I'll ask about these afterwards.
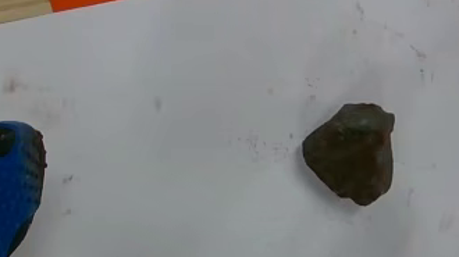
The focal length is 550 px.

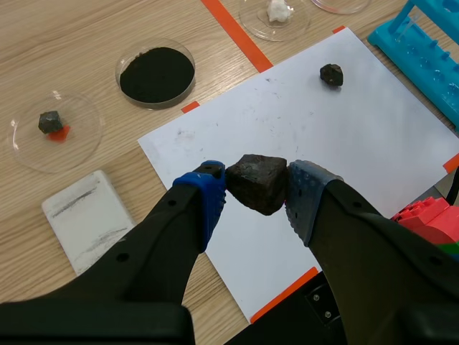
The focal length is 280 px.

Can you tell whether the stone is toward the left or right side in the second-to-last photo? Right.
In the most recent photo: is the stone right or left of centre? Left.
